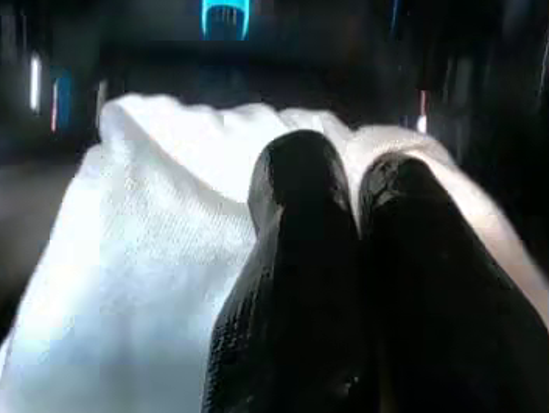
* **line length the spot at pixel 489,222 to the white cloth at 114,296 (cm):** 6
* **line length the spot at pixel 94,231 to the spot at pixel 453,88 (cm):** 38
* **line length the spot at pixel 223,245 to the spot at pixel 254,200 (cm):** 2
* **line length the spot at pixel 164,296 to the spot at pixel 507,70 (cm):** 39
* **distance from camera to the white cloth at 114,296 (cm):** 10
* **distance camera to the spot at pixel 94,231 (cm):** 11
